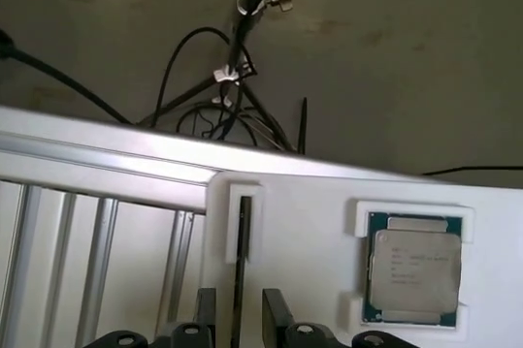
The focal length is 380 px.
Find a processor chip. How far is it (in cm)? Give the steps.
Pixel: (414, 250)
Endpoints: (409, 322), (416, 215)
Span in the image = √((416 - 409)² + (322 - 215)²) = 107 px
Real span ≈ 5.1 cm
Distance = focal length · real span / span in the image = 380 · 5.1 / 107 = 18.1 cm
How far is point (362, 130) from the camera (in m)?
1.047
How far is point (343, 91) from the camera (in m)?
1.053
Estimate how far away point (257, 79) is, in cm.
104.5
